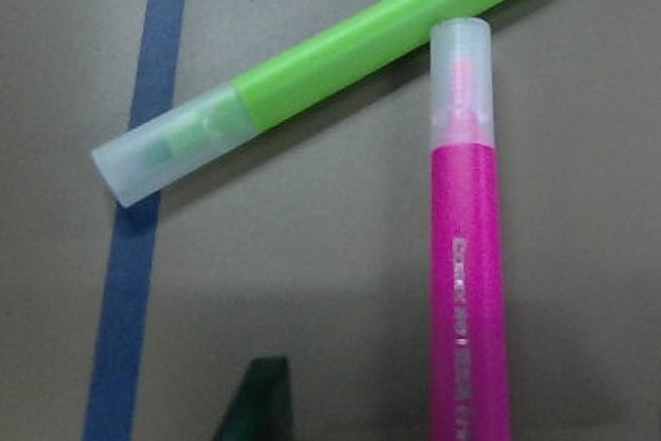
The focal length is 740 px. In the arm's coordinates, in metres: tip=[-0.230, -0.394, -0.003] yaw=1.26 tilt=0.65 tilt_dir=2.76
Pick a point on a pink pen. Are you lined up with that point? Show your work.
Pink pen: at (470, 419)
Where the gripper would land if lowered straight down: (473, 384)
Offset right in the picture ≈ -0.002 m
Offset up in the picture ≈ -0.009 m
Picture right, in the arm's axes = (cos(yaw), sin(yaw)) = (cos(1.26), sin(1.26)) = (0.306, 0.952)
Picture up, in the arm's axes = (-sin(yaw), cos(yaw)) = (-0.952, 0.306)
Move = offset right × picture right + offset up × picture up = -0.002 × (0.306, 0.952) + (-0.009) × (-0.952, 0.306) = (0.008, -0.005) m
Goal = tip + move = (-0.230, -0.394) + (0.008, -0.005) = (-0.222, -0.399) m
Distance to move = √(0.008² + (-0.005)²) = 0.009 m
Lined up (within 0.02 m)? 0.009 < 0.02, so yes
